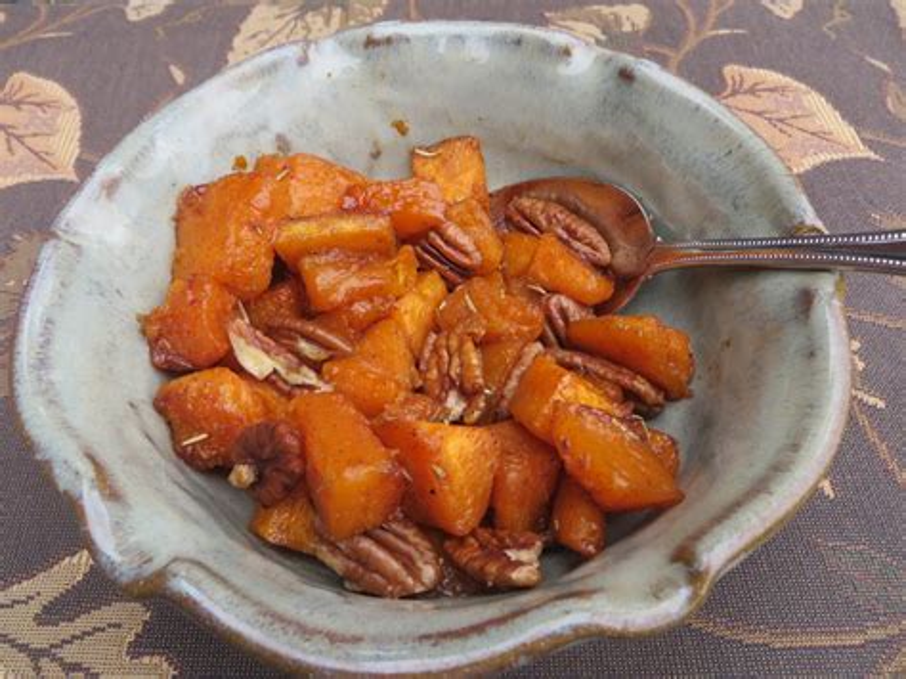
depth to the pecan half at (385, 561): 10.1 inches.
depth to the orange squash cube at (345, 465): 10.0 inches.
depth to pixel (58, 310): 10.4 inches.
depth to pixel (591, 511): 10.6 inches.
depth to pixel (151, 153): 11.8 inches.
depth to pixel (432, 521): 10.6 inches.
